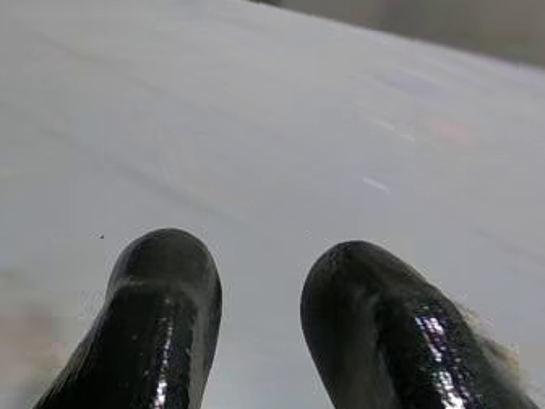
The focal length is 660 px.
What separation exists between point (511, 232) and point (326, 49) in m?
0.397

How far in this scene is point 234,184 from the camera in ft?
1.021

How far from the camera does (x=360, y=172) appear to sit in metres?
0.373

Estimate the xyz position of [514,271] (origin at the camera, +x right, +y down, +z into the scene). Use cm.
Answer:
(11.1, 3.1, 31.0)

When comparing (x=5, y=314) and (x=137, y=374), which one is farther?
(x=5, y=314)

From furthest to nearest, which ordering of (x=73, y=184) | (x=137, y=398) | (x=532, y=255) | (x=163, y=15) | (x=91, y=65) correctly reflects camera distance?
(x=163, y=15)
(x=91, y=65)
(x=532, y=255)
(x=73, y=184)
(x=137, y=398)

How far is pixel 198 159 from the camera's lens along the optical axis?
0.326 metres

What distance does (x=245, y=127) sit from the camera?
0.389 metres

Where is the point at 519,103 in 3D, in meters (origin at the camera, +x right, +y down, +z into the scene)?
(0.261, -0.107, 0.716)

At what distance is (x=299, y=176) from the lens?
1.124ft

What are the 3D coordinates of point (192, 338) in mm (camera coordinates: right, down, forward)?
(-9, 15, 75)

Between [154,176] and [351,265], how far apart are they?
213 millimetres

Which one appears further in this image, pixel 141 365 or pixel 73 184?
pixel 73 184

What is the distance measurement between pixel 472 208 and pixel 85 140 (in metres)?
0.212

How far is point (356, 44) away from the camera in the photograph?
76.7 centimetres

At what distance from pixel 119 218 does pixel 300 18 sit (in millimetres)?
601

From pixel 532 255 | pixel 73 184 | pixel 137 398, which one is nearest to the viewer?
pixel 137 398

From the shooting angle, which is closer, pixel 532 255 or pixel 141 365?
pixel 141 365

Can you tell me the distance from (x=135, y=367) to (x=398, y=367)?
0.027 metres

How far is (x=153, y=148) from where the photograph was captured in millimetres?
323

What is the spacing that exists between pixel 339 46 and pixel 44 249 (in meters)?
0.574

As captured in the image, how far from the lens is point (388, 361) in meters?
0.072

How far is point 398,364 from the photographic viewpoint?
0.231ft
